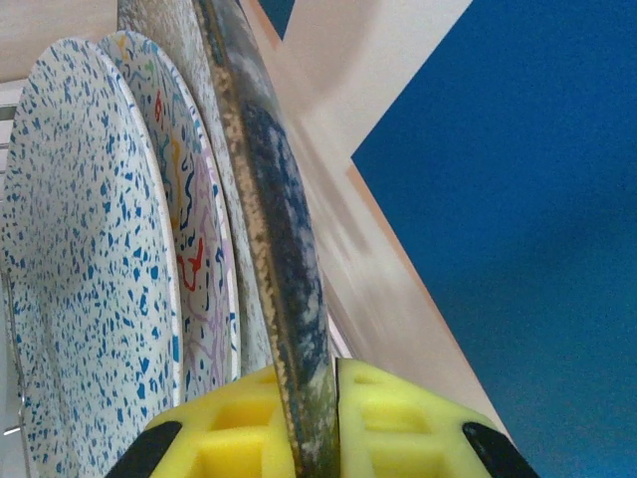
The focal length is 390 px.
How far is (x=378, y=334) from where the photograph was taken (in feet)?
1.133

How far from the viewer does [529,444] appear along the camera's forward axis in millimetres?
238

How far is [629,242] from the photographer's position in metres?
0.149

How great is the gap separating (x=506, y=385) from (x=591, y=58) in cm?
18.3

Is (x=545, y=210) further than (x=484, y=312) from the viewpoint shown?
No

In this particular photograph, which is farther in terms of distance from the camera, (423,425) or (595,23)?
(595,23)

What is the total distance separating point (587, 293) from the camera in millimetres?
170

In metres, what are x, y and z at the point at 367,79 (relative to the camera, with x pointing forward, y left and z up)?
(0.234, -0.031, 0.096)

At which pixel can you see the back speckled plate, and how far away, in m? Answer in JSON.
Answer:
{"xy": [284, 280], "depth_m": 0.055}

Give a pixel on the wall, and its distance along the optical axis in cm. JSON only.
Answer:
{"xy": [518, 199], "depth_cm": 18.2}

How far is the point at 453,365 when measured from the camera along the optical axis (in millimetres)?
271

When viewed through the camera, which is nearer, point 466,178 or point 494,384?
point 466,178

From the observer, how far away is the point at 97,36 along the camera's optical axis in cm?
38.1

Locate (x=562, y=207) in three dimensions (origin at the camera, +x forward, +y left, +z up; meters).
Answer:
(0.165, -0.105, 0.013)

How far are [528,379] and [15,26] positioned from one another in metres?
0.478

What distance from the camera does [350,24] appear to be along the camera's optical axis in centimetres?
22.8

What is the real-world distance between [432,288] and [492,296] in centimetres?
4.6

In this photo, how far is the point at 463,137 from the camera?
0.636 feet

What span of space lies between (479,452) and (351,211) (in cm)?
25.5
